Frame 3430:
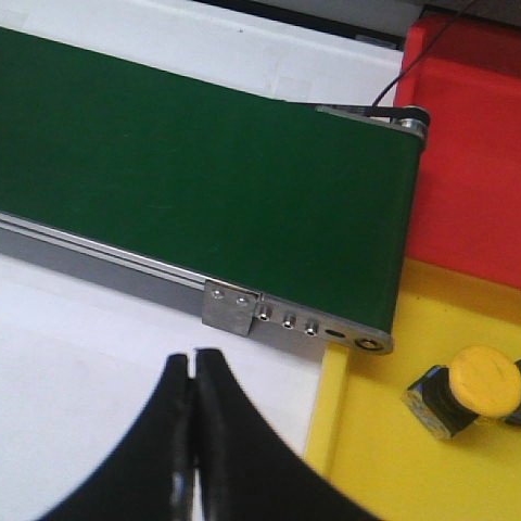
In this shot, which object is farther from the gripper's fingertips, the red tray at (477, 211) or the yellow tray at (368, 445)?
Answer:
red tray
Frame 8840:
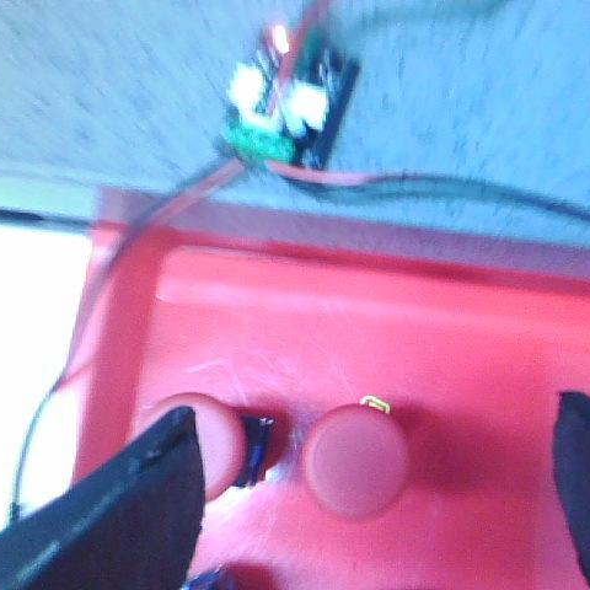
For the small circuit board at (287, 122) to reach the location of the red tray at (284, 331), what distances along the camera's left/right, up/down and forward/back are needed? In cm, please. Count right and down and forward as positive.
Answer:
(-1.4, 7.4, 9.2)
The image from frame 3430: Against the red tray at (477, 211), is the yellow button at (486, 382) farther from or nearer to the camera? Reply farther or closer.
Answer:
closer
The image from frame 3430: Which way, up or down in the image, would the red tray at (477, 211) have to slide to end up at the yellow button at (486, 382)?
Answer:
down
